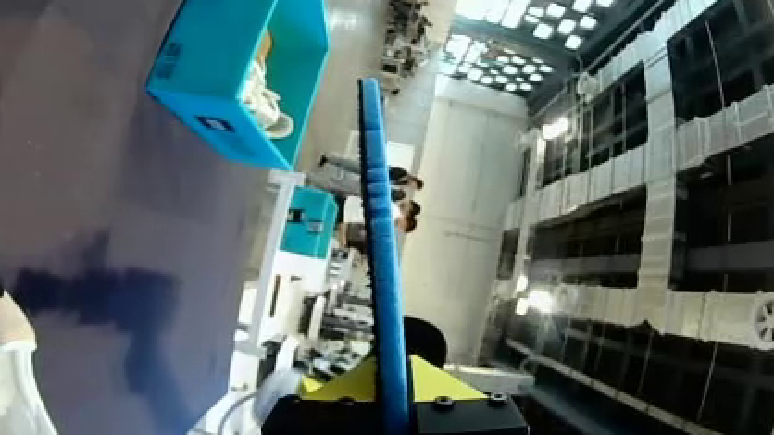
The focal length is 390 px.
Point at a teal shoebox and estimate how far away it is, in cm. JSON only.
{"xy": [313, 213], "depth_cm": 161.4}
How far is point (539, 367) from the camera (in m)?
6.77
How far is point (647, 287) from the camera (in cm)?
514.6
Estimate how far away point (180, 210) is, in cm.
58.3
